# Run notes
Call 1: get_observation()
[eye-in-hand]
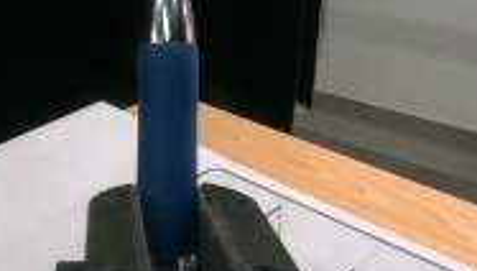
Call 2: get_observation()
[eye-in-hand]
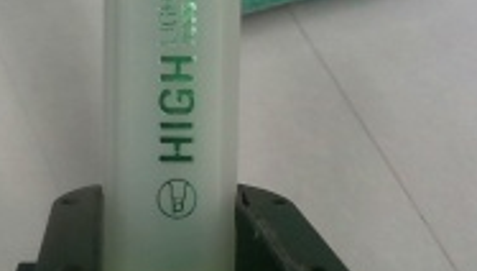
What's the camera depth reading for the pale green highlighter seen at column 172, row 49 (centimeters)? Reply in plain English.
The pale green highlighter seen at column 172, row 49 appears at a camera distance of 8.4 cm.
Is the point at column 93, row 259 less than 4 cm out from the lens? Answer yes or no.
No.
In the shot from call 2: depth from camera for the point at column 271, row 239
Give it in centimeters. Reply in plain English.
Relative to the camera, the point at column 271, row 239 sits at a depth of 8.1 cm.
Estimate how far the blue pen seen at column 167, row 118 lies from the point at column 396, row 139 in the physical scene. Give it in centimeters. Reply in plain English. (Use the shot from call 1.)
Taking depth into account, the point at column 396, row 139 and the blue pen seen at column 167, row 118 are 185.2 cm apart.
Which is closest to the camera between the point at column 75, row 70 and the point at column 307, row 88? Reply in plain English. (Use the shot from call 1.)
Weighing the point at column 75, row 70 against the point at column 307, row 88 for camera distance, the nearer is the point at column 75, row 70.
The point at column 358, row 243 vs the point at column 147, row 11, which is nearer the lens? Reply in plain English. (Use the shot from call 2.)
Of the point at column 358, row 243 and the point at column 147, row 11, nearest the camera position is the point at column 147, row 11.
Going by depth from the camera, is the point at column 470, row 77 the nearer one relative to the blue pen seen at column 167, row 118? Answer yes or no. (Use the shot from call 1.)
No.
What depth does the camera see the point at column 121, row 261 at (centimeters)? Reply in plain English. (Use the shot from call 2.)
The depth of the point at column 121, row 261 is 8.1 cm.
